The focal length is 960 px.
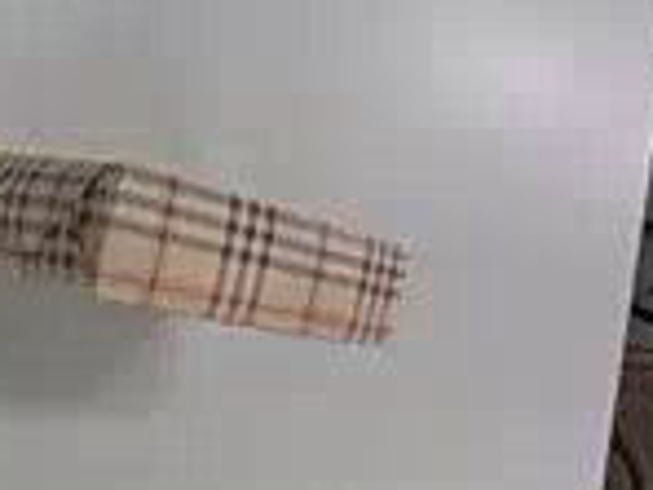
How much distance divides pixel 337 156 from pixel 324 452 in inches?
5.10

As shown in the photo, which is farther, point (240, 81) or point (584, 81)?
point (584, 81)

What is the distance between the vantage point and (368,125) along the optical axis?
1.411ft

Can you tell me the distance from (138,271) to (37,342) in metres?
0.115

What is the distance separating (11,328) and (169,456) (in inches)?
3.16

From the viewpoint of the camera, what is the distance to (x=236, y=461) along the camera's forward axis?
0.395 metres

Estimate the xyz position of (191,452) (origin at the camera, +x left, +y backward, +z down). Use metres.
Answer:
(0.049, -0.379, 0.079)

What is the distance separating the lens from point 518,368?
53.2 centimetres

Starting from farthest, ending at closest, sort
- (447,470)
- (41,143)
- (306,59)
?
(447,470)
(306,59)
(41,143)

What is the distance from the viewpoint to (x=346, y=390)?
0.436 metres

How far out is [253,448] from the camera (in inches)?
15.82

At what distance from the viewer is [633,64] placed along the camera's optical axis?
0.592 metres

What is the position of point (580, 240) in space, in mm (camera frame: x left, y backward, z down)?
(-154, -568, -3)

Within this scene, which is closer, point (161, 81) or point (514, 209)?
point (161, 81)

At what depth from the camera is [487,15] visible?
18.95 inches

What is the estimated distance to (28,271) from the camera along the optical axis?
0.808 feet

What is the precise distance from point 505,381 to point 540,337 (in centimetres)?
3.9

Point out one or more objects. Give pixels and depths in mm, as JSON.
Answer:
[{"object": "plaid box", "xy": [249, 262], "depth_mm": 254}]
